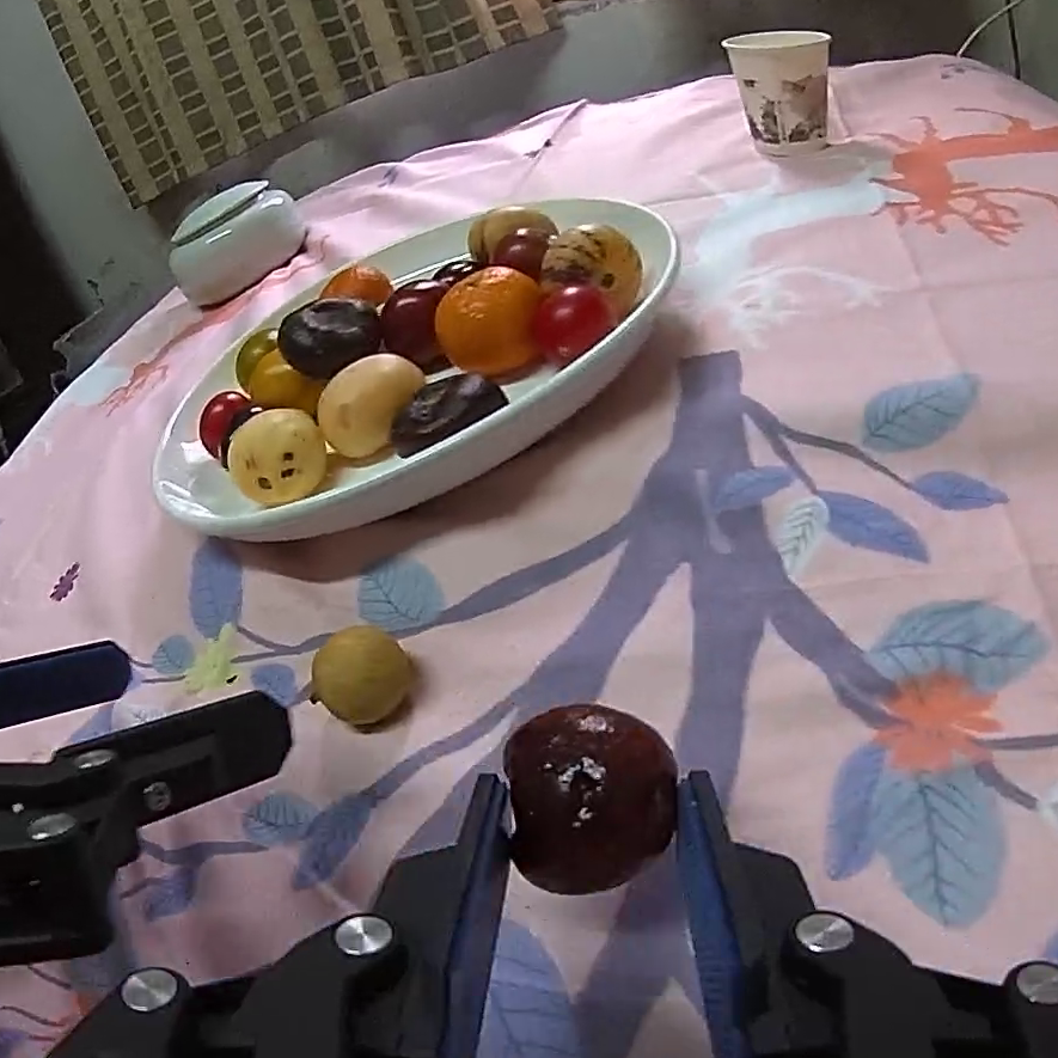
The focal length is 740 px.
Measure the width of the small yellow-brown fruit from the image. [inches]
Somewhere near 1.1 inches.
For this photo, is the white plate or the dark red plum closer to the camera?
Should be the dark red plum.
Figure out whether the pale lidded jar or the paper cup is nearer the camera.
That would be the paper cup.
